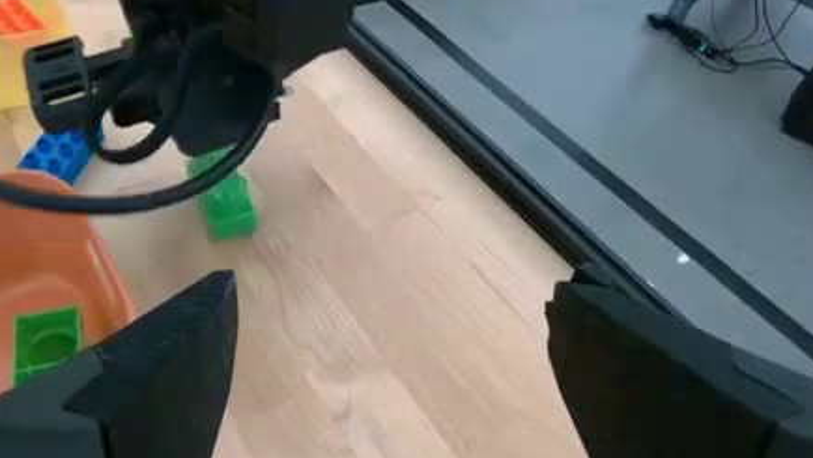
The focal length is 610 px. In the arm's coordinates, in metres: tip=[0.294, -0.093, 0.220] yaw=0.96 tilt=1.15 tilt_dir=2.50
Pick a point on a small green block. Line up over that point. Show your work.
Small green block: at (51, 328)
Spot straight below the gripper: below the image
Gap right in the image ≈ -0.139 m
Gap up in the image ≈ 0.105 m
Image right, in the arm's axes = (cos(yaw), sin(yaw)) = (cos(0.96), sin(0.96)) = (0.574, 0.819)
Image up, in the arm's axes = (-sin(yaw), cos(yaw)) = (-0.819, 0.574)
Move = gap right * image right + gap up * image up = -0.139 * (0.574, 0.819) + 0.105 * (-0.819, 0.574) = (-0.166, -0.054) m
Target = tip + move = (0.294, -0.093) + (-0.166, -0.054) = (0.128, -0.147) m
Distance to move = sqrt((-0.166)^2 + (-0.054)^2) = 0.175 m
Lined up to begin with (within 0.02 m)? 0.175 >= 0.02, so no
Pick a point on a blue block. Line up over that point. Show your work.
Blue block: at (58, 156)
Spot straight below the gripper: below the image
Gap right in the image ≈ -0.181 m
Gap up in the image ≈ 0.243 m
Image right, in the arm's axes = (cos(yaw), sin(yaw)) = (cos(0.96), sin(0.96)) = (0.574, 0.819)
Image up, in the arm's axes = (-sin(yaw), cos(yaw)) = (-0.819, 0.574)
Move = gap right * image right + gap up * image up = -0.181 * (0.574, 0.819) + 0.243 * (-0.819, 0.574) = (-0.303, -0.009) m
Target = tip + move = (0.294, -0.093) + (-0.303, -0.009) = (-0.009, -0.102) m
Distance to move = sqrt((-0.303)^2 + (-0.009)^2) = 0.303 m
Lined up to begin with (within 0.02 m)? 0.303 >= 0.02, so no
